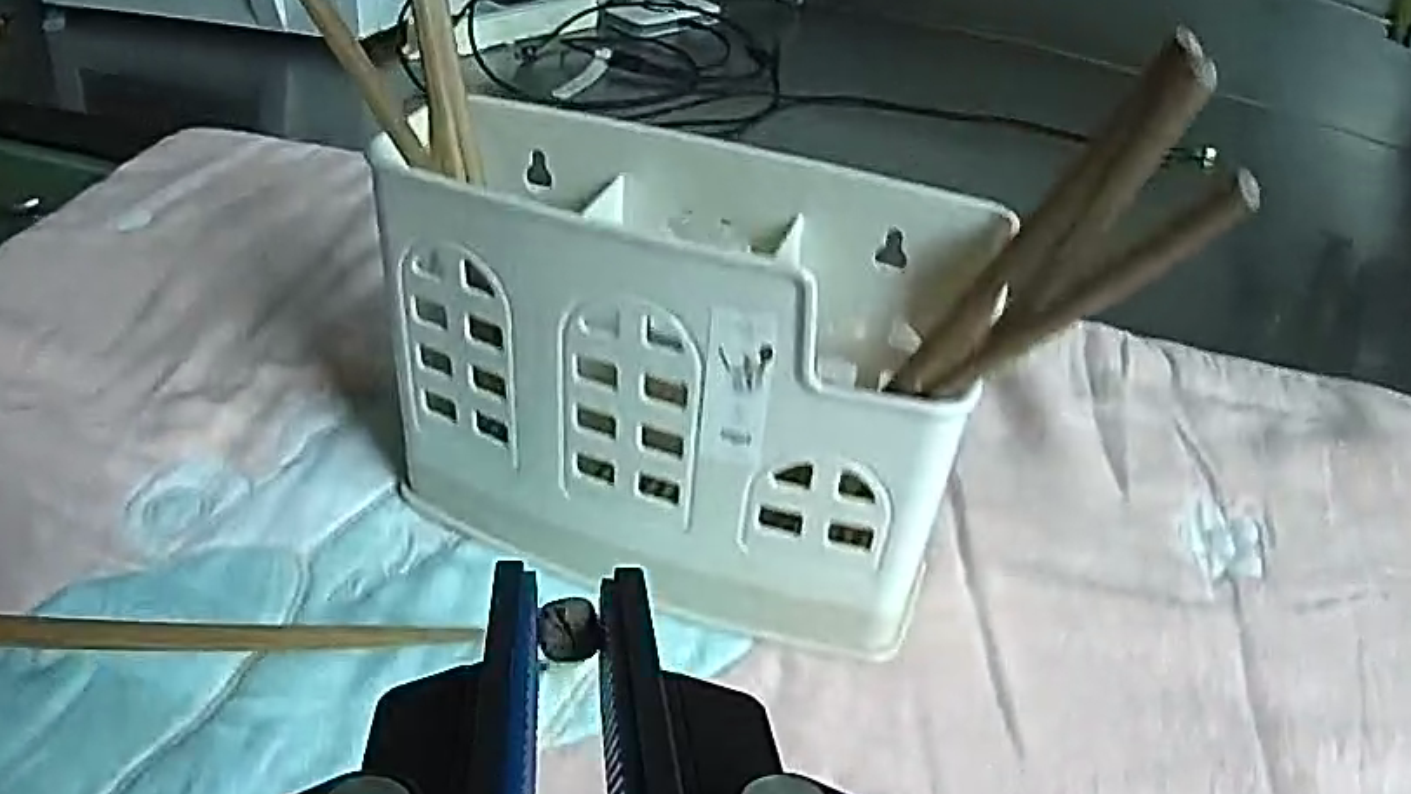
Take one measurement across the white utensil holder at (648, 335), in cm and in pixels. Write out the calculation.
Physical size ≈ 14.9 cm
Opposite edges: (605, 574), (705, 138)
Size in pixels = √((705 − 605)² + (574 − 138)²) = 447 px
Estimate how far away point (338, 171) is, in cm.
64.1
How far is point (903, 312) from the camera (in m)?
0.32
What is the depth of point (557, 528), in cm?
36.3
